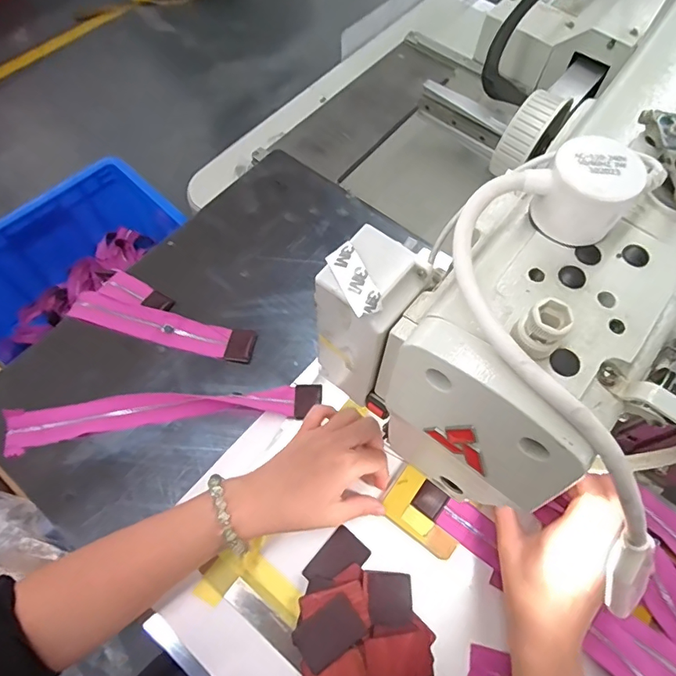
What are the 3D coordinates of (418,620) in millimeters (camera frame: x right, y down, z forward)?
(64, 225, 377)

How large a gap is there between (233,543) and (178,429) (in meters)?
0.142

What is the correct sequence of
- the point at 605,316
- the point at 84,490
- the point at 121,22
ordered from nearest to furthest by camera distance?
1. the point at 605,316
2. the point at 84,490
3. the point at 121,22

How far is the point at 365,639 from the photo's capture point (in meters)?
0.370

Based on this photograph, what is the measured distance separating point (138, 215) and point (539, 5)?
75.1cm

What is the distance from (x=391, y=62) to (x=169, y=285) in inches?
18.61

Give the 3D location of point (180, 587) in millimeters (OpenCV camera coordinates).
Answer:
(-129, 204, 388)

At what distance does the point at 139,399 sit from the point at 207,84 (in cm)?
187.5

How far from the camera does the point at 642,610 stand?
382 millimetres

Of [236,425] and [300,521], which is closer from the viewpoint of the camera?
[300,521]

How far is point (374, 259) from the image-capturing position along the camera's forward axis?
23.7 centimetres

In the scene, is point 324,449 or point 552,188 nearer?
point 552,188

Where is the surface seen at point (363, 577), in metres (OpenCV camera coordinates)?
(0.021, 0.199, 0.393)

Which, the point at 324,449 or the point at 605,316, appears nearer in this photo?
the point at 605,316

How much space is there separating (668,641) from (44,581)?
1.559 feet

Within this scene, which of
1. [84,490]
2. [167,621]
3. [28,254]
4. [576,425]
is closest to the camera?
[576,425]

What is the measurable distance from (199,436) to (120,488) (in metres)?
0.081

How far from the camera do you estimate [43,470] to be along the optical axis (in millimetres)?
431

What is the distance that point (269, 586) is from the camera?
15.49 inches

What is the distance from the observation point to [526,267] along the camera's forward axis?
22.4cm

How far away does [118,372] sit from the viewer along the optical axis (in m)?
0.481

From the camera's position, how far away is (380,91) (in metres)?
0.671

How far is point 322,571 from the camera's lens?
39.7cm
